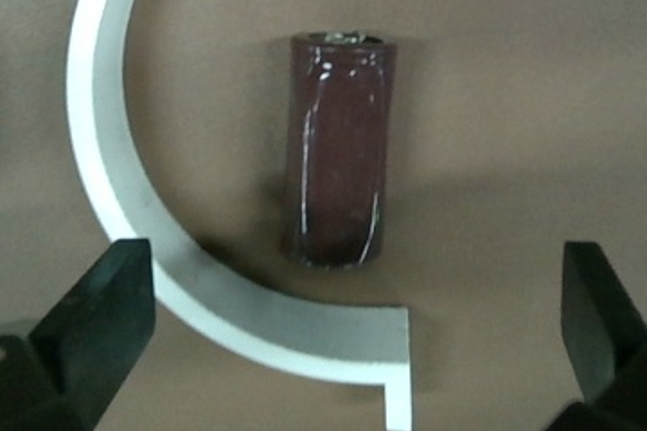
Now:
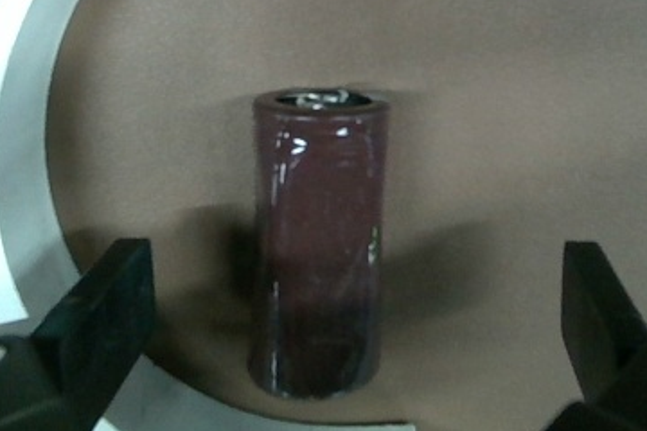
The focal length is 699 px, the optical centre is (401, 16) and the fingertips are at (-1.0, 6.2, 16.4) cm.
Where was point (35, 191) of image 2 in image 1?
[114, 104]
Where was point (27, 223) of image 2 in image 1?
[111, 126]
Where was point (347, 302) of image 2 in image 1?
[359, 195]
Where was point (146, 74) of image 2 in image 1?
[204, 16]
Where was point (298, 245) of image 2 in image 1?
[322, 147]
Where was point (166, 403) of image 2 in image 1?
[210, 273]
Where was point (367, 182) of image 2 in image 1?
[379, 102]
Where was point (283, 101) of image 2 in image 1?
[314, 37]
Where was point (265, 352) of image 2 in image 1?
[293, 231]
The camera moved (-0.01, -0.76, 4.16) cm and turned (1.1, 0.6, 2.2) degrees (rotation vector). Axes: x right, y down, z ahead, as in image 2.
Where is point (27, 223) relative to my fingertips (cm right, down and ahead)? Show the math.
In image 1: (111, 126)
Lens distortion: small
Without the rotation = (111, 126) rotated by (-1.1, -0.6, -2.2) degrees = (106, 152)
Disparity in x = 106 - 27 = 79 px
Pixels from centre = 106 - 401 = -295 px
Depth = (focal length * move right - pixels from centre * move ahead) / disparity = (699 * (-0.01) - (-295) * 4.16) / 79 = (-6.99 - (-1227.2)) / 79 = 1220.21 / 79 = 15.4 cm
Right of the camera = (x - centre x) * depth / focal length = (27 - 401) * 15.4 / 699 = -8.2 cm
Down from the camera = (y - centre y) * depth / focal length = (223 - 16) * 15.4 / 699 = 4.6 cm
Offset = (right, down, depth) - fingertips = (-8.2, 4.6, 15.4) - (-1.0, 6.2, 16.4) = (-7.2, -1.6, -1.0) cm
Between the fingers? no
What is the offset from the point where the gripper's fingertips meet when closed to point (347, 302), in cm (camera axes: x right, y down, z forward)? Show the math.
In image 1: (359, 195)
Lens distortion: small
Without the rotation = (359, 195) rotated by (-1.1, -0.6, -2.2) degrees = (359, 211)
Disparity in y = 211 - 302 = -91 px
Pixels from centre = 211 - 16 = 195 px
Depth = (focal length * move down - pixels from centre * move ahead) / disparity = (699 * (-0.76) - 195 * 4.16) / (-91) = (-531.24 - 811.2) / (-91) = -1342.44 / (-91) = 14.8 cm
Right of the camera = (x - centre x) * depth / focal length = (347 - 401) * 14.8 / 699 = -1.1 cm
Down from the camera = (y - centre y) * depth / focal length = (302 - 16) * 14.8 / 699 = 6.1 cm
Offset = (right, down, depth) - fingertips = (-1.1, 6.1, 14.8) - (-1.0, 6.2, 16.4) = (-0.1, -0.1, -1.6) cm
Between the fingers? yes
